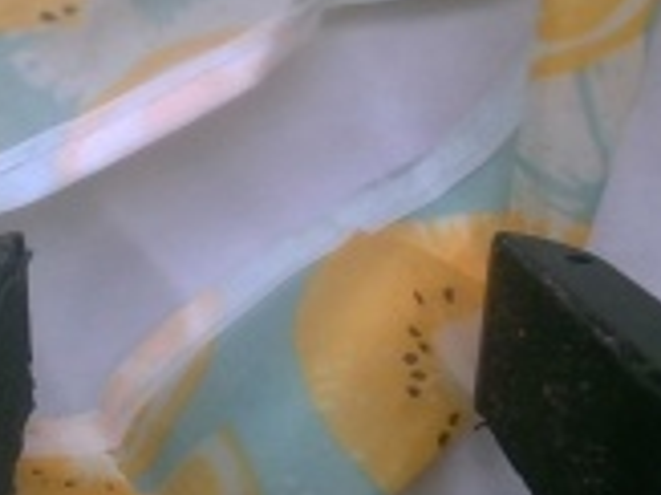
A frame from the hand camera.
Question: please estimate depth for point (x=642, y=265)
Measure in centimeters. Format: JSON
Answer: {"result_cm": 12.8}

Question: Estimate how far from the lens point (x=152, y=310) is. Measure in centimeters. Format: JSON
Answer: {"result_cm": 11.2}

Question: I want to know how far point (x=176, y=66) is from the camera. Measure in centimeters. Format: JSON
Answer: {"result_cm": 13.2}

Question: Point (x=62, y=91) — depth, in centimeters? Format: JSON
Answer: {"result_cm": 12.9}

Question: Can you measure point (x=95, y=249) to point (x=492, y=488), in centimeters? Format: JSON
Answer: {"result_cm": 5.6}

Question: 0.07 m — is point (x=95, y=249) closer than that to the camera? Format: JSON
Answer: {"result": false}

